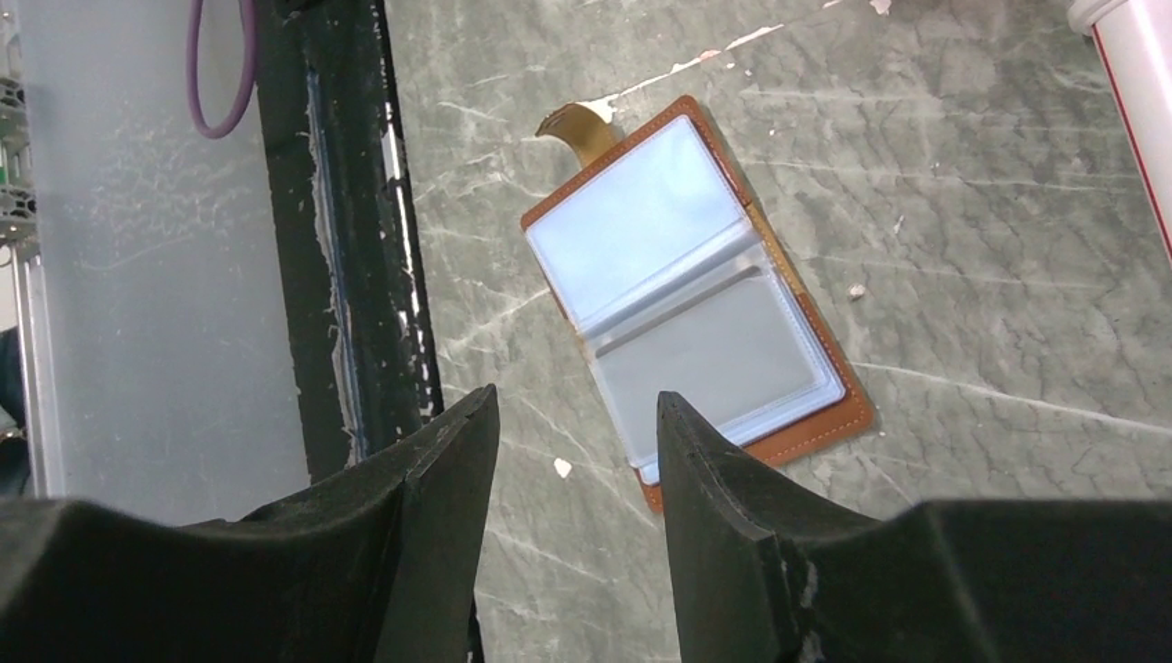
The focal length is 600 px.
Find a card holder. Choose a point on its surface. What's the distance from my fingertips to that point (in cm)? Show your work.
Where the fingertips would meet: at (573, 404), depth ~ 14.9 cm
Card holder: at (686, 304), depth ~ 26.0 cm
Ahead = object depth - fingertip depth = 26.0 - 14.9 = 11.1 cm
Right of the fingertips ~ 4.4 cm
Down from the fingertips ~ -2.9 cm
Distance = sqrt(ahead**2 + right**2 + down**2) = sqrt(11.1**2 + 4.4**2 + (-2.9)**2) = 12.3 cm
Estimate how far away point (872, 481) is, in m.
0.23
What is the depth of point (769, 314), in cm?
24.3
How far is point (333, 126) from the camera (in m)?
0.38
